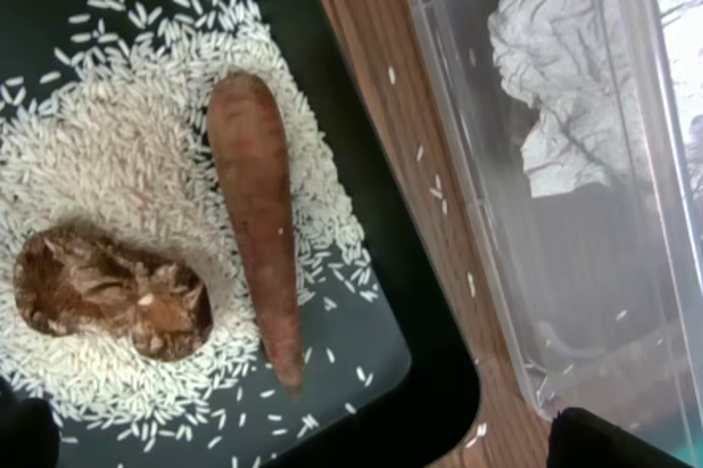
<question>Gripper-to-carrot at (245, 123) alignment offset, please. Reply in plain English.</question>
<answer>0.019 m left and 0.033 m up to line up with the carrot.</answer>
<question>In gripper-forward terms, how far away is the carrot from the tips? Tell me briefly.</question>
<answer>Approximately 0.102 m.</answer>
